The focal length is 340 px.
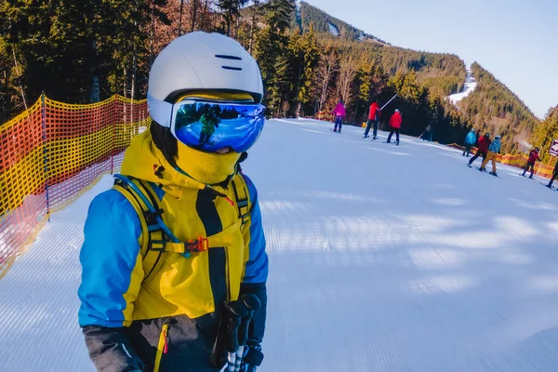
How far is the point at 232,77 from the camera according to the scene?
4.58ft

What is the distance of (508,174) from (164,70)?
50.6ft

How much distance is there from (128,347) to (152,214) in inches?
20.6

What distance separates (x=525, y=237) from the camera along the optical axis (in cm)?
636

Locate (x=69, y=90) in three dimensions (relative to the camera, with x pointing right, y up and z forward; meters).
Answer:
(-10.83, 4.92, 17.45)

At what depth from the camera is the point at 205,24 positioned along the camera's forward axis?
2892cm

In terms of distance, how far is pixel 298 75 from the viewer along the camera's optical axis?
48.7m

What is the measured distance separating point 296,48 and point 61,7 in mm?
36663

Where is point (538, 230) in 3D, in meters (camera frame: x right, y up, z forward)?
(5.22, -0.89, 6.81)

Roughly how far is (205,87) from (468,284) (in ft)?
15.2

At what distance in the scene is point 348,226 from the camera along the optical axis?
5.66m

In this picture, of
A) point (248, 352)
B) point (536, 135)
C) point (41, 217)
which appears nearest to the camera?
point (248, 352)

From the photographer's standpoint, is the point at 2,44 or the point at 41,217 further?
the point at 2,44

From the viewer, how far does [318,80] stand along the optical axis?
50531 mm

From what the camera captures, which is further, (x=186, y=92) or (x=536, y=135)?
(x=536, y=135)

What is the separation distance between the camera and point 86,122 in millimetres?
8508

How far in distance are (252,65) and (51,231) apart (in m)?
4.20

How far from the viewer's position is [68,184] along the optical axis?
6.08 meters

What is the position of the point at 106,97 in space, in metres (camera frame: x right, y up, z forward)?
(-13.90, 7.16, 27.23)

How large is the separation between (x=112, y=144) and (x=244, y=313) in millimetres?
8019

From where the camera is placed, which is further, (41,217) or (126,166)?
(41,217)

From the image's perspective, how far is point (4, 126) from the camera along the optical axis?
4.41m

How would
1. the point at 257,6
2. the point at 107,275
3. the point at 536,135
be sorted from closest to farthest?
the point at 107,275
the point at 257,6
the point at 536,135
